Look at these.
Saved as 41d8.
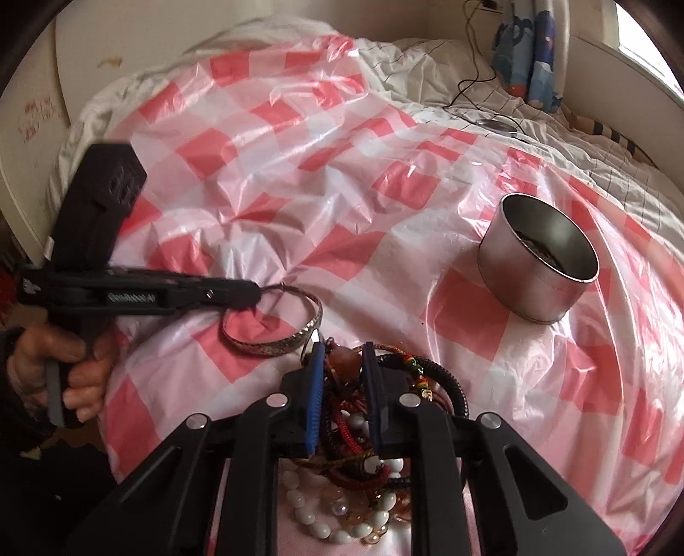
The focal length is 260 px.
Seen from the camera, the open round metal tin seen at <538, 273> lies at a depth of 140 mm.
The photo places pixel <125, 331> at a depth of 153 mm.
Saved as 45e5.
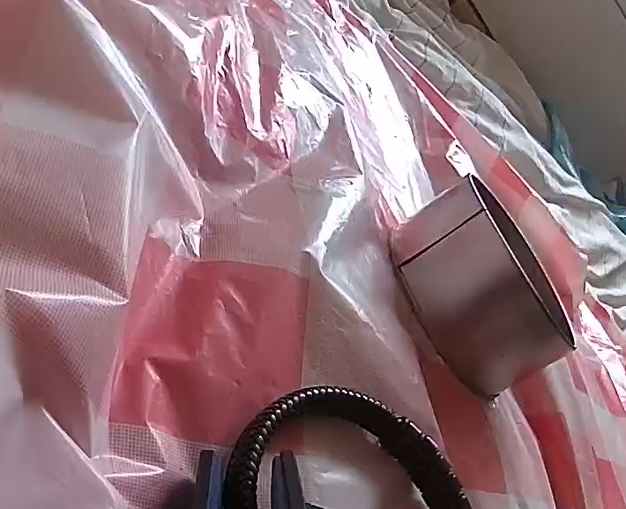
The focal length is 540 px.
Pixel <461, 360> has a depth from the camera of 229 mm.
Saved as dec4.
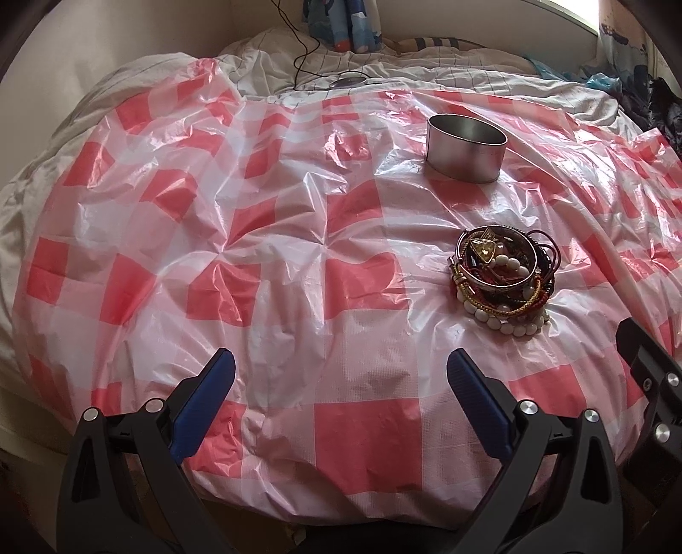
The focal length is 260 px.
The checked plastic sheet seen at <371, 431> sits 125 mm from the camera.
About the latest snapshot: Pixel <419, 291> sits 181 mm from the camera.
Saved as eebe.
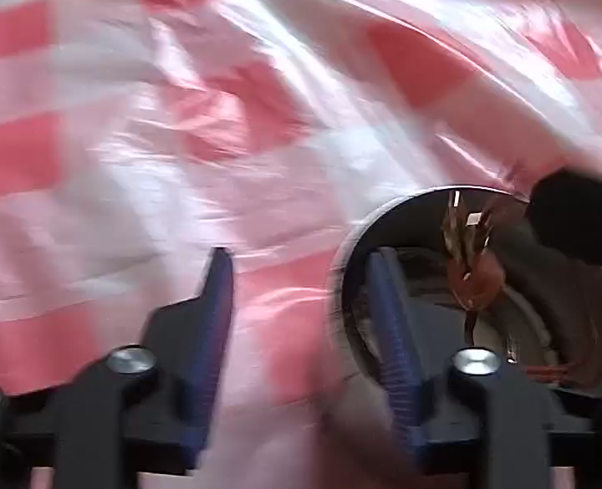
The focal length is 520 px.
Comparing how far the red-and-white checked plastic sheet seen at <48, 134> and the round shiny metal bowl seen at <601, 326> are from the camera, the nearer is the round shiny metal bowl.
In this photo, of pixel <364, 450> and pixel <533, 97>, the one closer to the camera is pixel <364, 450>.
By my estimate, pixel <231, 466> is 170 mm from the camera.
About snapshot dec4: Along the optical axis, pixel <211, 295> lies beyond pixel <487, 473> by 94 mm.
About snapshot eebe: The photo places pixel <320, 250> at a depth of 219 mm.
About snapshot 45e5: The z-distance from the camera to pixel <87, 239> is 110 mm.
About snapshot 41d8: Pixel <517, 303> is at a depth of 161 mm.
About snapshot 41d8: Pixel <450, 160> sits 286 mm from the camera.
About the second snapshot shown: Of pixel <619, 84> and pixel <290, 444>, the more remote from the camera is pixel <619, 84>.
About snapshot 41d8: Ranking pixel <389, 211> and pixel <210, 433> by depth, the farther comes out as pixel <389, 211>.
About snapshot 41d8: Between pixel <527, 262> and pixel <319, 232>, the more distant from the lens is pixel <319, 232>.
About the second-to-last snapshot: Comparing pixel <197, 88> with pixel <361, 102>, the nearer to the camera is pixel <197, 88>.
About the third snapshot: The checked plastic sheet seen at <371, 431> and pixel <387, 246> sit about 145 mm from each other.
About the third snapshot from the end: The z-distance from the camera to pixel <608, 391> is 464 mm.
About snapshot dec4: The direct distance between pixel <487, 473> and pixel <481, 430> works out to 67 mm.
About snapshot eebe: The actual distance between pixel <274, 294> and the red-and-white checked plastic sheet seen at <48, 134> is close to 135 mm.
